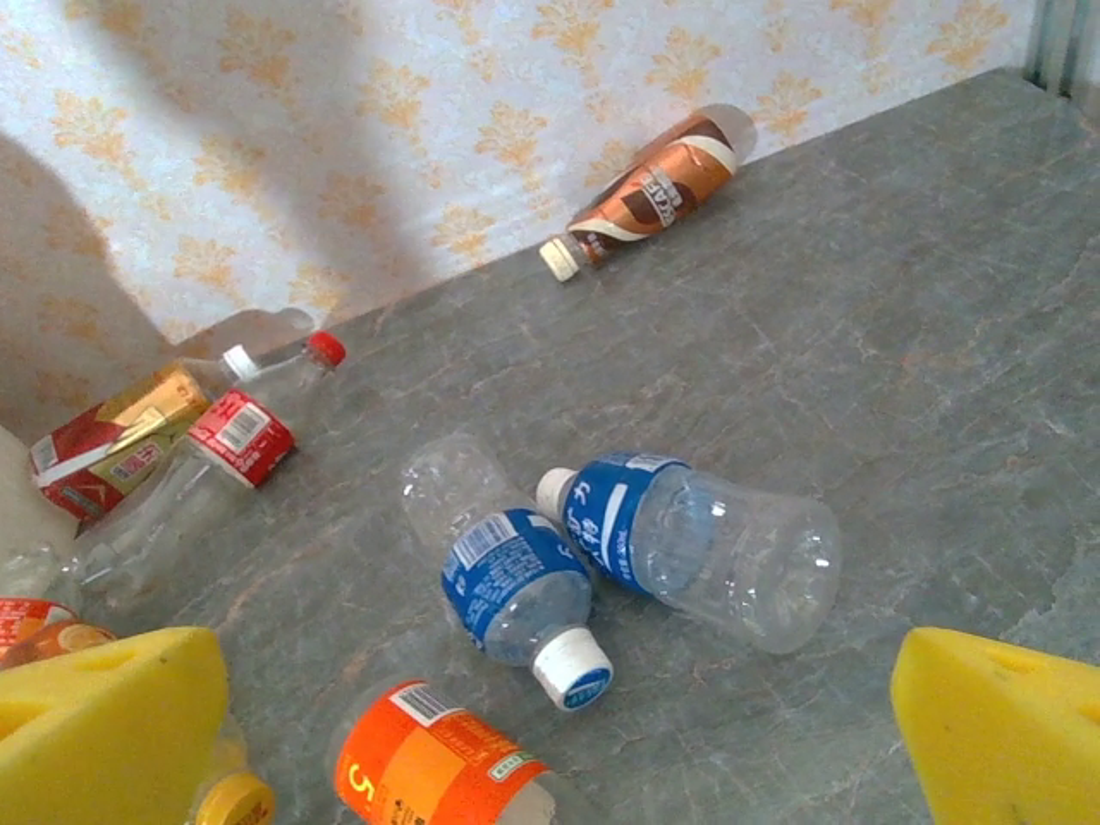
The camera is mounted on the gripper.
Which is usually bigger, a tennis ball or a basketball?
A basketball is bigger than a tennis ball.
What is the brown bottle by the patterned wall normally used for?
Holding a drink
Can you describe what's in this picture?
Several plastic drink bottles with colourful labels lie on a grey marbled surface beside a floral-patterned wall, with two yellow gripper fingers at the bottom corners.
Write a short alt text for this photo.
Plastic bottles scattered on a grey surface in front of a yellow gripper.
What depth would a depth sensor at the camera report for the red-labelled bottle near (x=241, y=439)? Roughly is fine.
around 474 mm
